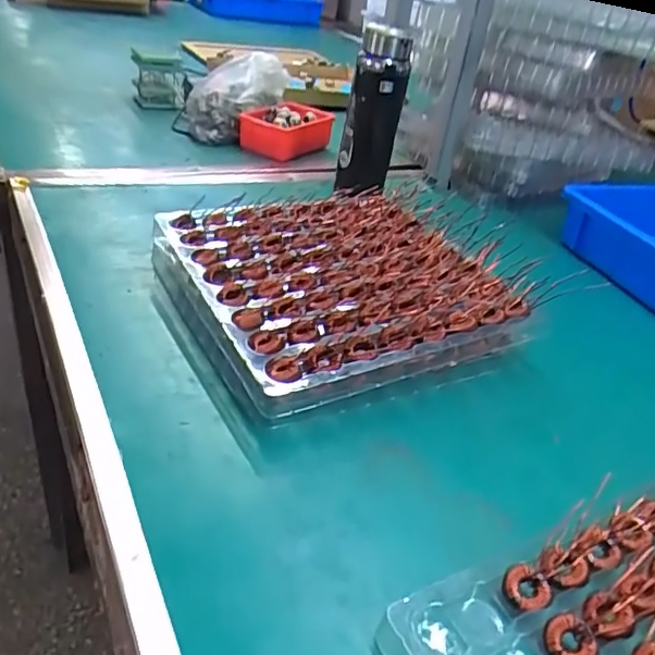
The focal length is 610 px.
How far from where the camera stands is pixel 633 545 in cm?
39.6

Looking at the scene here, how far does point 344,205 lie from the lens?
703mm

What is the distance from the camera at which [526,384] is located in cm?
56.6

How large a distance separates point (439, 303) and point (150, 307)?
26.5cm

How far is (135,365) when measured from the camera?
495mm

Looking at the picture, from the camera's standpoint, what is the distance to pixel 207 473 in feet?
1.362

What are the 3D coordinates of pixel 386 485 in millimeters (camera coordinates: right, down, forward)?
(42, 113, 433)

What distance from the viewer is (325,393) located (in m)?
0.460

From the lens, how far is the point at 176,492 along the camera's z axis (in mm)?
399

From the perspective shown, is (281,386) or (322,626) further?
(281,386)

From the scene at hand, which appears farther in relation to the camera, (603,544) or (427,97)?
(427,97)

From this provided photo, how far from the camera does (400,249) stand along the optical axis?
0.624 meters

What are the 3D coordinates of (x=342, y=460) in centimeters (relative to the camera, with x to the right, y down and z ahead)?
(1.1, 9.8, 44.3)

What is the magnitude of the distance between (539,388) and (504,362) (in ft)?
0.134

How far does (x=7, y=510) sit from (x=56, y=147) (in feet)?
2.301

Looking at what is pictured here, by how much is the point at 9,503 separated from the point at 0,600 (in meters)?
0.208

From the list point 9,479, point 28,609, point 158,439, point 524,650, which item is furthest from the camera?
point 9,479

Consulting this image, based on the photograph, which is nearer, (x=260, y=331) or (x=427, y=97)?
(x=260, y=331)

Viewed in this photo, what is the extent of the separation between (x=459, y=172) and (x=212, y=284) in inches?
25.07

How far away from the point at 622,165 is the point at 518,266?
496 millimetres

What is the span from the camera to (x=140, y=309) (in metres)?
0.564

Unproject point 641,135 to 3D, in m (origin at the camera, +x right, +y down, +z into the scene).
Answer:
(0.752, -0.460, 1.451)

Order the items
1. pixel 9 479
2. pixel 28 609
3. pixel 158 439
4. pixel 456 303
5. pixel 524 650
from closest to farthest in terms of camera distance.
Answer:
pixel 524 650, pixel 158 439, pixel 456 303, pixel 28 609, pixel 9 479
